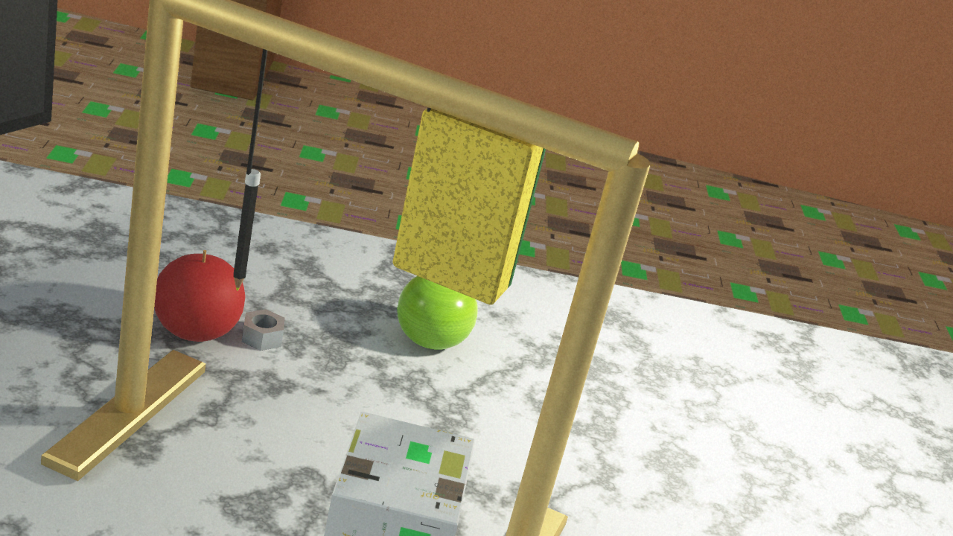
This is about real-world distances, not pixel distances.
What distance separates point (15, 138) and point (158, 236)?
2.217 meters

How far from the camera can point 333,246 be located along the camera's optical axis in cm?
124.7

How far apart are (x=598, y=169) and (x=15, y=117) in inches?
96.52

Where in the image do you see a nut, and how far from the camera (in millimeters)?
(263,330), 1073 millimeters

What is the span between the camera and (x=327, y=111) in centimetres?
341.0

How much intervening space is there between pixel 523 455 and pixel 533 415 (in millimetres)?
57

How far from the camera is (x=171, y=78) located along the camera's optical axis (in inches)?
32.79

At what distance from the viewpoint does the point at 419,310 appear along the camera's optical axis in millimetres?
1096

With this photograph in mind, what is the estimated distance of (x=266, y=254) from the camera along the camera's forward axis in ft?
3.971

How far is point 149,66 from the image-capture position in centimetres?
82.6

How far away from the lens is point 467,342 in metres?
1.151

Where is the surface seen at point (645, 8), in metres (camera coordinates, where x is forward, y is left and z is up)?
(3.421, -0.436, 0.668)

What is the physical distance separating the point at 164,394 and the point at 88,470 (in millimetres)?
94

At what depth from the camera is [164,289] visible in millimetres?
1036

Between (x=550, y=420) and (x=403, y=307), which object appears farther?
(x=403, y=307)

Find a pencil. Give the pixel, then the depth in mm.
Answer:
[246,226], 860 mm

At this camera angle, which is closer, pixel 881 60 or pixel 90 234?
pixel 90 234

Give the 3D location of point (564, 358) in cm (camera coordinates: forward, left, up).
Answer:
(80.0, -5.3, -5.4)

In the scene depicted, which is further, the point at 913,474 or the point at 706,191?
the point at 706,191
